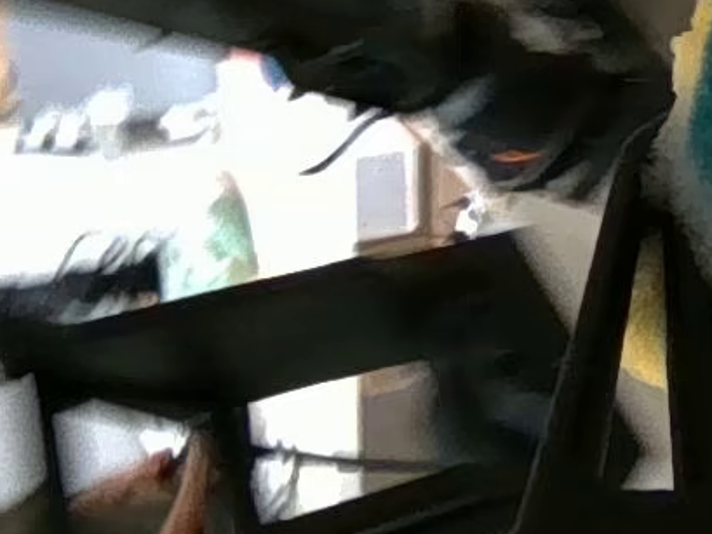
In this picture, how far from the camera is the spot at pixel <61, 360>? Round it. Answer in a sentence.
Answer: Along the camera's viewing axis, the spot at pixel <61, 360> is 31 cm out.
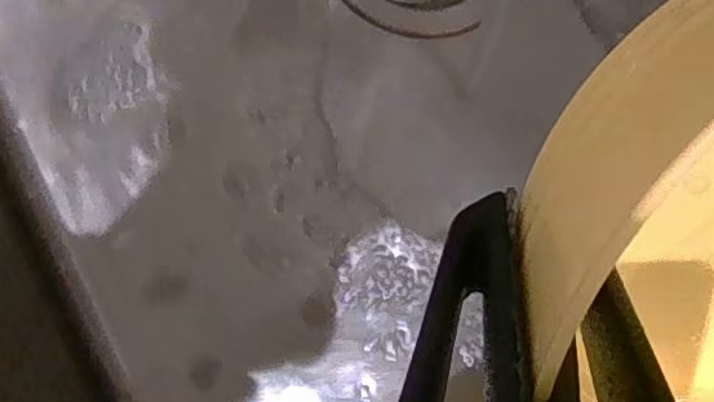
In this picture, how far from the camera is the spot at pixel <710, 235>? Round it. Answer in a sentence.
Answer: Along the camera's viewing axis, the spot at pixel <710, 235> is 16 cm out.
